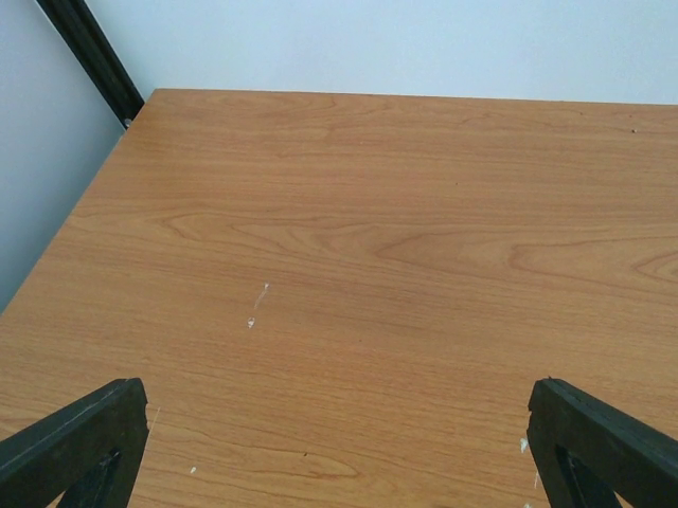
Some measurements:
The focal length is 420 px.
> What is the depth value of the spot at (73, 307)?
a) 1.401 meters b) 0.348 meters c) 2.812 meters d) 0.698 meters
b
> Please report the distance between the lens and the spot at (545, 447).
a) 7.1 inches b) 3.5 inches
b
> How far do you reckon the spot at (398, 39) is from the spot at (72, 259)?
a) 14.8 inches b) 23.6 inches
a
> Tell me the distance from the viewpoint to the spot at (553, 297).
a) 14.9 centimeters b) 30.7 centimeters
b
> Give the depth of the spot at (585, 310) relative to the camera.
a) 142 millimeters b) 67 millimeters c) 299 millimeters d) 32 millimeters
c
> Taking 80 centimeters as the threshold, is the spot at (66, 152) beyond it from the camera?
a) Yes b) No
b
